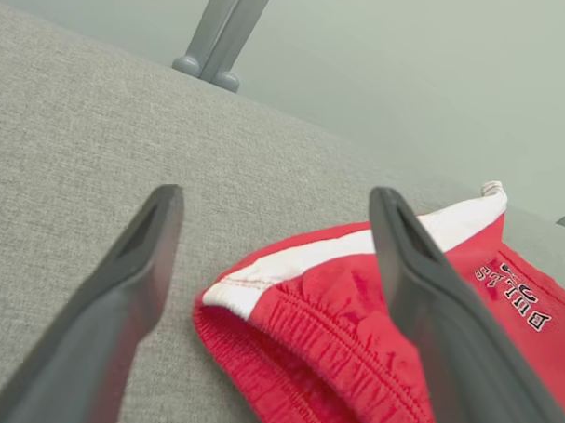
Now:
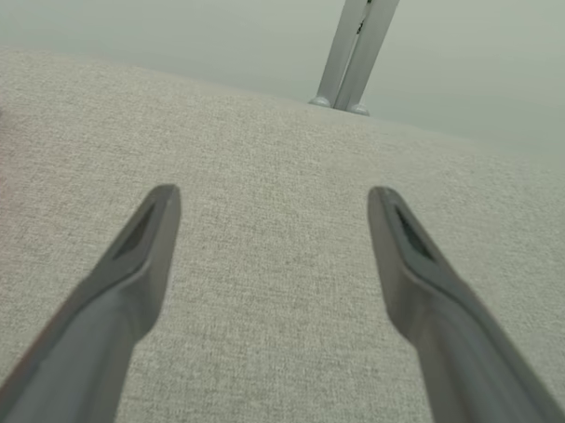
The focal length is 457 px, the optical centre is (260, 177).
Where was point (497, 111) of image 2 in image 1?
[361, 101]
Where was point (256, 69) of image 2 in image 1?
[121, 11]
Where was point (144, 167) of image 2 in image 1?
out of view
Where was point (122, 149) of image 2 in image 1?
out of view
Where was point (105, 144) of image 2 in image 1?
out of view
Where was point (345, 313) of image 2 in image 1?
[147, 347]
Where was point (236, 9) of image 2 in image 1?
out of view
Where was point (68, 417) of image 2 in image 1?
on the gripper
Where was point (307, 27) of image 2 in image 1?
out of view
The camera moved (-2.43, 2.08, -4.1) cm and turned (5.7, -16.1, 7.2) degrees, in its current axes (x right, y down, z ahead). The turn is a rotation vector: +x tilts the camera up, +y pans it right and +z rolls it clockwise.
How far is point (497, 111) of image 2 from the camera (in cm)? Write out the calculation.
Same point in image 1: (361, 101)
Lens distortion: small
Without the rotation = (361, 101) rotated by (-5.7, 16.1, -7.2) degrees = (497, 120)
Disparity in y = 120 − 111 = 9 px, too small to triangulate
Depth by eye ≈ 75.7 cm
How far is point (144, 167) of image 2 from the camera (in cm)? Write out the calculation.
Same point in image 1: out of view, so can't triangulate
Depth by eye ≈ 26.5 cm
